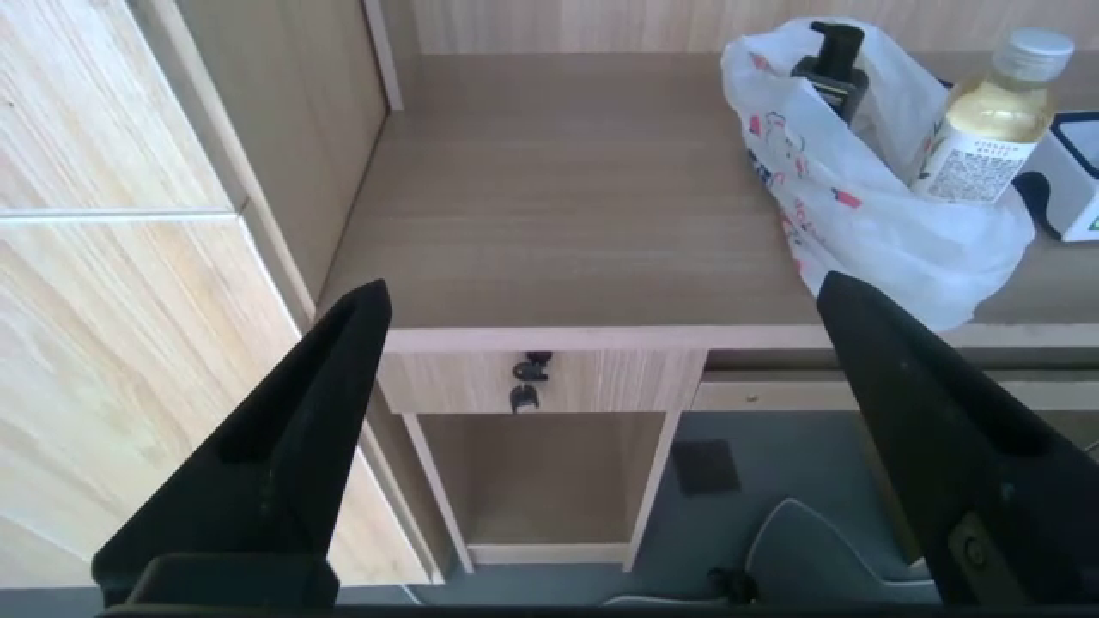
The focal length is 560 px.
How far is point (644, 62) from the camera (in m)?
0.708
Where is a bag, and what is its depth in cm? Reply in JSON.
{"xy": [933, 249], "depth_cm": 37.4}
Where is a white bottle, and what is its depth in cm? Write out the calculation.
Position in the image: (989, 129)
Edges: (950, 95), (1039, 139)
Size in the image = √((1039 − 950)² + (139 − 95)²) = 99 px
Physical size ≈ 6.6 cm
Depth = focal length × physical size / size in the image = 560 × 6.6 / 99 = 37.3 cm
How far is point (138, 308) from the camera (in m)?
0.412
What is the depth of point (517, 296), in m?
0.457
